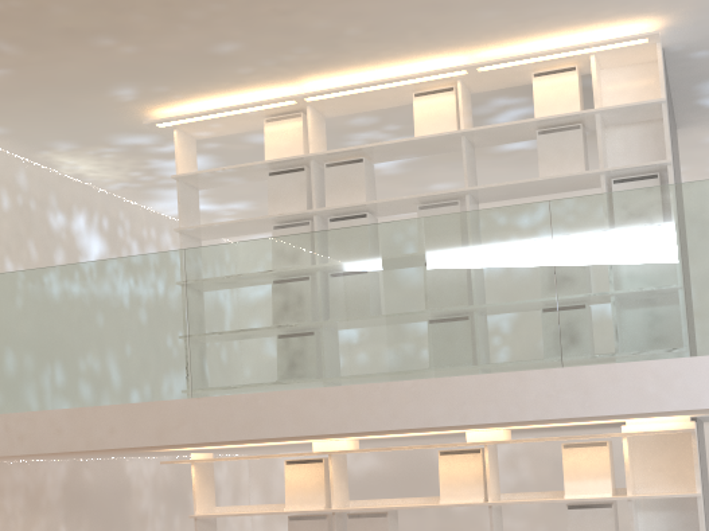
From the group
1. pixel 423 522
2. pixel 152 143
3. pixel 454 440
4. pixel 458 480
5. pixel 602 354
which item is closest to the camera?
pixel 602 354

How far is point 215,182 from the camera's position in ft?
24.4

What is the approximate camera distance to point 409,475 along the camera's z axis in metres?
10.8

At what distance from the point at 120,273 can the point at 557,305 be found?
2.22m

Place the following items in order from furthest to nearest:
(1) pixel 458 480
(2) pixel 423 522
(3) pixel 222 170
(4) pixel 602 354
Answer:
(2) pixel 423 522 → (3) pixel 222 170 → (1) pixel 458 480 → (4) pixel 602 354

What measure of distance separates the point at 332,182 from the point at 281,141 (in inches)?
16.4

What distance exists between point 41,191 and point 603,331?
445 cm

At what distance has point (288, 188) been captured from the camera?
716cm

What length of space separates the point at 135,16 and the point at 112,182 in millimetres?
3204

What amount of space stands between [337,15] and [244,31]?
484mm

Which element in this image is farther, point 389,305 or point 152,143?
point 152,143

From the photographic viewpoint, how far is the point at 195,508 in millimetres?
7007

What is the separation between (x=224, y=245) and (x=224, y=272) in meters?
0.14

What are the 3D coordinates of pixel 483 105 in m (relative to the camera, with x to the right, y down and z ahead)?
(0.81, -1.00, 7.74)

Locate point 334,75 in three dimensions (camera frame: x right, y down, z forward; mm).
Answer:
(-121, -1075, 6924)

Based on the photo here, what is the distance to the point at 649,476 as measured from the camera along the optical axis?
6559 mm

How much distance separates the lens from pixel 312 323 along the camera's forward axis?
5763mm

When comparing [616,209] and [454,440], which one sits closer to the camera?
[616,209]

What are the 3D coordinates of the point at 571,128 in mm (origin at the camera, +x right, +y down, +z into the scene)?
(1187, -749, 6790)

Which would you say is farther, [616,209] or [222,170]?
[222,170]

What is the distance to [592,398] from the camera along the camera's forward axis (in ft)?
17.1

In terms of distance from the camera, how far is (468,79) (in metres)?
6.93

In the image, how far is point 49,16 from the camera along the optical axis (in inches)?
228
